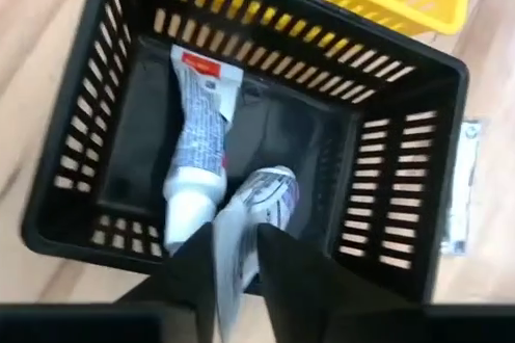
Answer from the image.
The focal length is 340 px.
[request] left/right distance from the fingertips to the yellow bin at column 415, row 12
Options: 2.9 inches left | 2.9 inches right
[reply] 2.9 inches right
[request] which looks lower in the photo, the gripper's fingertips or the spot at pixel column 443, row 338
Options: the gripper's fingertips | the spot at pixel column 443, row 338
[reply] the spot at pixel column 443, row 338
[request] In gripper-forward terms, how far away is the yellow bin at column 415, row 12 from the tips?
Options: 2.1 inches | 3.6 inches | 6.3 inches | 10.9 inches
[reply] 2.1 inches
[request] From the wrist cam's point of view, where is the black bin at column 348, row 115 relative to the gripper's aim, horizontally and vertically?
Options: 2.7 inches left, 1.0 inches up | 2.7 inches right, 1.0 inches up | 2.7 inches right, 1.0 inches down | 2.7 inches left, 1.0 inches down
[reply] 2.7 inches right, 1.0 inches up
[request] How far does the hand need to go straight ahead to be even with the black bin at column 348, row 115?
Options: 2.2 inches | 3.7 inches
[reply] 3.7 inches
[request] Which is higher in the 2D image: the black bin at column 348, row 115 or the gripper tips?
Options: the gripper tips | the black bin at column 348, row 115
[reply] the black bin at column 348, row 115
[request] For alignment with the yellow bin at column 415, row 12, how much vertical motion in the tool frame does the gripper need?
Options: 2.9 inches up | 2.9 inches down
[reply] 2.9 inches up
